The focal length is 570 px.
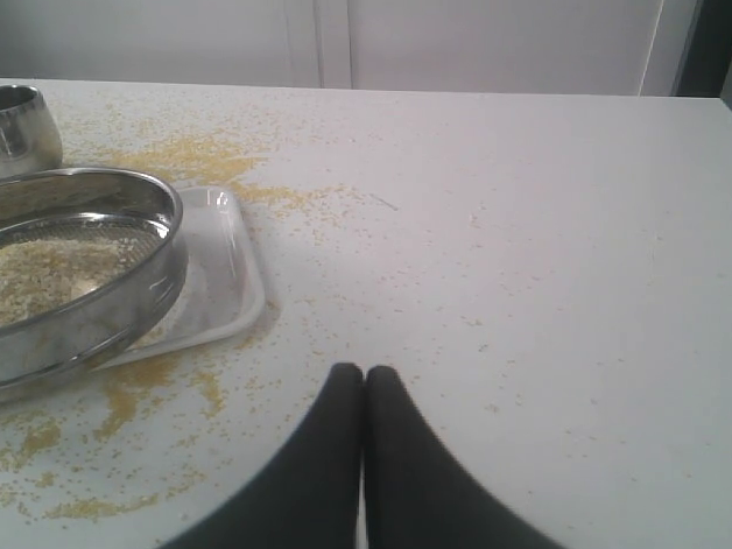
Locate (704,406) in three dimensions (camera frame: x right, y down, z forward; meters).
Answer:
(0.182, 0.071, 0.316)

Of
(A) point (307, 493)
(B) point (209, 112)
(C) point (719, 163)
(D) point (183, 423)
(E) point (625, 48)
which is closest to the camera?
(A) point (307, 493)

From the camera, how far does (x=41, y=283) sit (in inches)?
16.04

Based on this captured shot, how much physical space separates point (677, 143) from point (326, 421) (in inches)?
22.62

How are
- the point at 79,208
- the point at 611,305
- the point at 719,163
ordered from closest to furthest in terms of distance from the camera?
the point at 611,305
the point at 79,208
the point at 719,163

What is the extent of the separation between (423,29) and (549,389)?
0.83m

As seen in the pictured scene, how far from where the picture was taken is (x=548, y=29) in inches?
39.01

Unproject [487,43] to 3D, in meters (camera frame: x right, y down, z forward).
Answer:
(0.216, -0.409, 1.009)

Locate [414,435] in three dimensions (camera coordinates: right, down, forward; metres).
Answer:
(0.007, 0.025, 0.089)

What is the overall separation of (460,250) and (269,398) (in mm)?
187

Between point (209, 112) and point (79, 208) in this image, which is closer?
point (79, 208)

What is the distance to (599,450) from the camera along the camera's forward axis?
297 millimetres

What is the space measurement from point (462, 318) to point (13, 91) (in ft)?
1.50

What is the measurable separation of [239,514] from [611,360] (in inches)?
12.57

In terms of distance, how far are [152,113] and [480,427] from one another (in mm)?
535

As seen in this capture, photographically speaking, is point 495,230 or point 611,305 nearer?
point 611,305

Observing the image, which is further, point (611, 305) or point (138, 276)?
point (611, 305)

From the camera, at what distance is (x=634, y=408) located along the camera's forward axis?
31.6cm

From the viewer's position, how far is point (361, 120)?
62.7 centimetres

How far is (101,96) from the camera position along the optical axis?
703 millimetres

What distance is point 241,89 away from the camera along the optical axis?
71.1 centimetres

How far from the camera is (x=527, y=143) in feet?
1.87

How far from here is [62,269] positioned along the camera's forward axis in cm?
42.0
